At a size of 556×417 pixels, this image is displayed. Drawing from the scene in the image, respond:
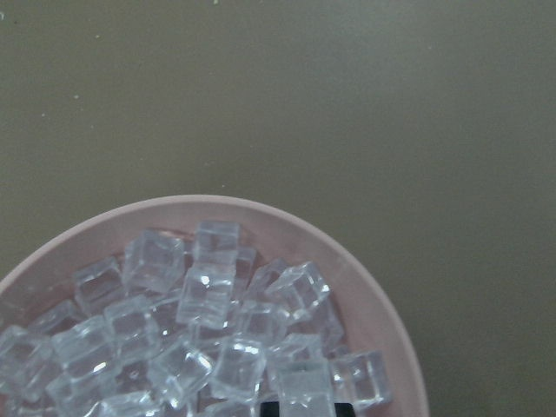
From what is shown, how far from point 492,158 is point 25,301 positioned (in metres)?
0.334

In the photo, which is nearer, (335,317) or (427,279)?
(335,317)

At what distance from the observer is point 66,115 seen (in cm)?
28.5

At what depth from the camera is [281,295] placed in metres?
0.231

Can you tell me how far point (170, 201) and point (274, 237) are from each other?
0.205ft

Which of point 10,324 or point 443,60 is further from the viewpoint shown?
point 443,60

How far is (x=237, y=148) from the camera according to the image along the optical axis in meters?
0.297

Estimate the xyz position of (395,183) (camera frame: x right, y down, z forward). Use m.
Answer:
(0.089, -0.021, 0.308)

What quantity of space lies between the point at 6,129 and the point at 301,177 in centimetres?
20.8

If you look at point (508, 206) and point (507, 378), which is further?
point (508, 206)

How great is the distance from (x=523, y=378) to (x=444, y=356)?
6.1 centimetres

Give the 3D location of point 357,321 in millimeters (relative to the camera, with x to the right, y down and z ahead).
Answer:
(47, 67, 242)

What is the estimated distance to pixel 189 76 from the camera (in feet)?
1.001

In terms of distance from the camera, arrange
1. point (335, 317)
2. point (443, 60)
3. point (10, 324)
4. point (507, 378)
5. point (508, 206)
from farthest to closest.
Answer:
point (443, 60) > point (508, 206) > point (507, 378) > point (335, 317) > point (10, 324)

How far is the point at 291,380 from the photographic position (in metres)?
0.160

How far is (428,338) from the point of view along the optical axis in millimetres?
283

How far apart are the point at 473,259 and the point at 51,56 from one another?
0.346m

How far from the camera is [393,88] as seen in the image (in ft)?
1.073

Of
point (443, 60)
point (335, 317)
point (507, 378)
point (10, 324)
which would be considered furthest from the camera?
point (443, 60)

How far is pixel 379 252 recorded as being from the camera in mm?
293

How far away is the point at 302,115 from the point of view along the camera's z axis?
1.018ft

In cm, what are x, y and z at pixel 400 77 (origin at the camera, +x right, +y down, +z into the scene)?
(10.0, -10.9, 33.0)

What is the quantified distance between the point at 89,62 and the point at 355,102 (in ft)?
0.664
